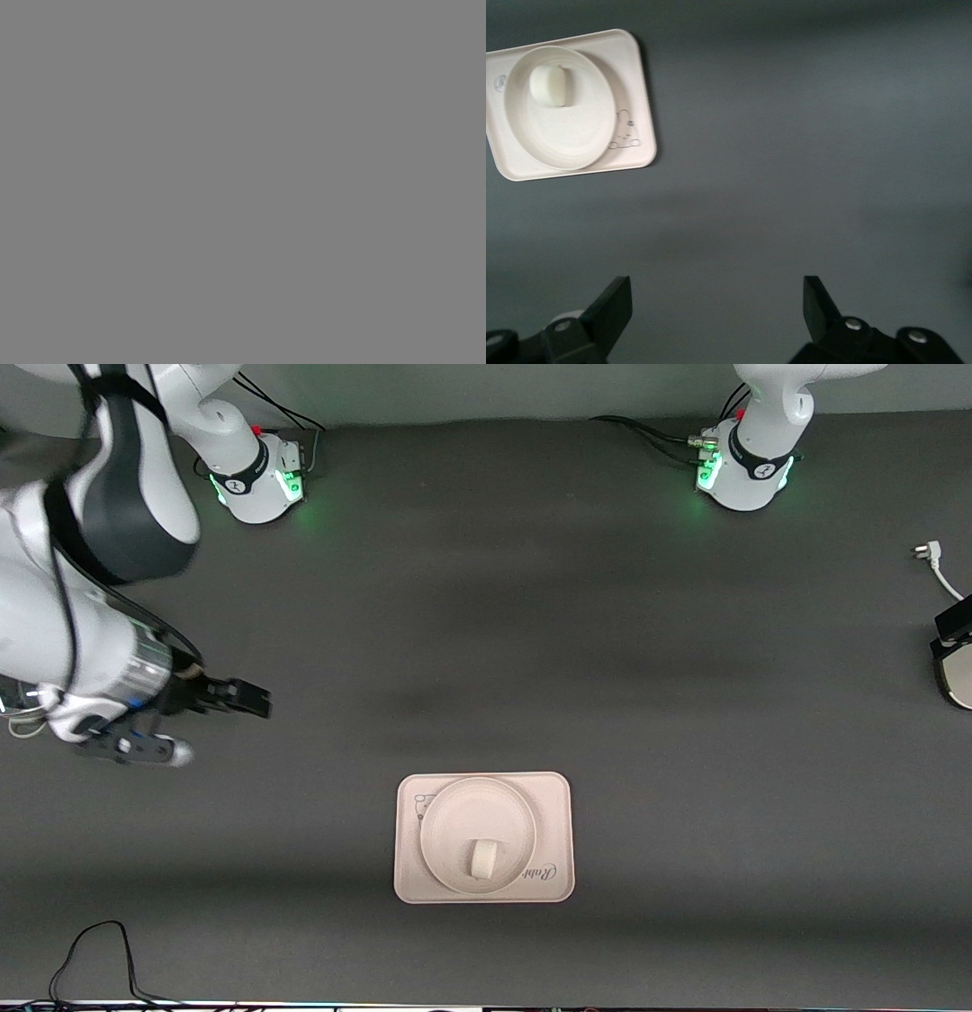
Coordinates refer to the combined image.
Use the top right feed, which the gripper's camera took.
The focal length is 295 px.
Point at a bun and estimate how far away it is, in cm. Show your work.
Pixel: (551, 83)
Edge pixels: (548, 65), (548, 105)
Span in the image = 105 - 65 = 40 px
Physical span: about 6.2 cm
Distance = focal length * physical span / span in the image = 295 * 6.2 / 40 = 45.7 cm
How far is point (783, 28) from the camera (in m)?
0.436
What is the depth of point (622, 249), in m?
0.551
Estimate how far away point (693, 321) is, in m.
0.568
